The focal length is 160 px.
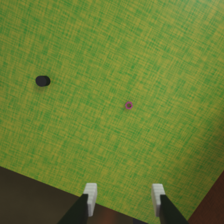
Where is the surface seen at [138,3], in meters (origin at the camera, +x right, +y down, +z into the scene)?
(0.054, -0.219, 0.314)

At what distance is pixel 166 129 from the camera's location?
14.72 inches

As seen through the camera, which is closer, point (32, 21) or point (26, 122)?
point (32, 21)

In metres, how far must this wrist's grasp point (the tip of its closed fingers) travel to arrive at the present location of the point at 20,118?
0.368

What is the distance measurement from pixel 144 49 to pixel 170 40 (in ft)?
0.188

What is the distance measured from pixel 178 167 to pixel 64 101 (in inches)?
12.98

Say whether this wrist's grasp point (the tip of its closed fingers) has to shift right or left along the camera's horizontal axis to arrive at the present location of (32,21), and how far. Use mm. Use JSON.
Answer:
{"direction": "left", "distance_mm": 173}

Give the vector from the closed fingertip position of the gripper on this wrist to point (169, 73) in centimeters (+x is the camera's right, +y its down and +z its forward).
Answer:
(11.9, -13.9, 23.0)

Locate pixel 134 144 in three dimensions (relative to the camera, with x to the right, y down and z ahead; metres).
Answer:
(0.056, 0.080, 0.391)

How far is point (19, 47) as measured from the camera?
0.360m

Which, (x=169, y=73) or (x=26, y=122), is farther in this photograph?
(x=26, y=122)

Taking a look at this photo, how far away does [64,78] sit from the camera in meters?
0.366

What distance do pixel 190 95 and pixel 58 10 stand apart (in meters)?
0.334

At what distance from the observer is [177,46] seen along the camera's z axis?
326 mm

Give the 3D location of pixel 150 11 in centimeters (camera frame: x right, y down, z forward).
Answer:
(7.9, -20.5, 31.6)

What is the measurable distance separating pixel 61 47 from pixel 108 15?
0.118 metres

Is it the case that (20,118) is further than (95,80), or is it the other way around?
(20,118)

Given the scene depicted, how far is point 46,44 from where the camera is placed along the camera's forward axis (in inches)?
13.86

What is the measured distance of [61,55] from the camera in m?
0.355

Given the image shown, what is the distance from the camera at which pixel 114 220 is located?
0.784m

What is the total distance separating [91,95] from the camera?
370 mm

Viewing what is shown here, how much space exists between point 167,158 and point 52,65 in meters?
0.349

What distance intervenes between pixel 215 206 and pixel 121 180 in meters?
0.239

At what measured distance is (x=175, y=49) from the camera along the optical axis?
32.8cm
